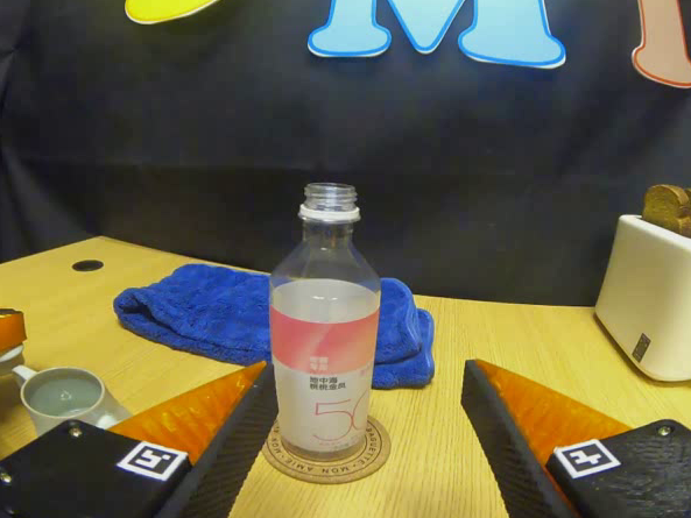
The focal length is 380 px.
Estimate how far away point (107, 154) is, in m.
0.593
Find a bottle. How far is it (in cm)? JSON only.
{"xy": [322, 285], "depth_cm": 16.4}
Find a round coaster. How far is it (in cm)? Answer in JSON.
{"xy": [362, 462], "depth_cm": 18.8}
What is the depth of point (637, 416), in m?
0.203
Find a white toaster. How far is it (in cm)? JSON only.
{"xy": [678, 293], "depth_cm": 22.8}
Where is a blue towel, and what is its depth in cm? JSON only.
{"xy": [197, 311], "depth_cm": 34.8}
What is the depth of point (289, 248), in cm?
53.7
